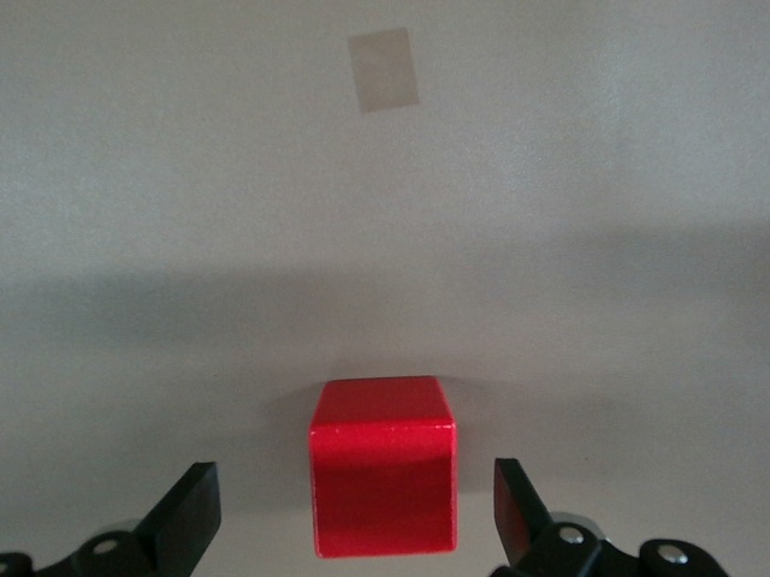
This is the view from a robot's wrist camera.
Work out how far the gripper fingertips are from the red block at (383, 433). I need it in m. 0.020 metres in a straight line.
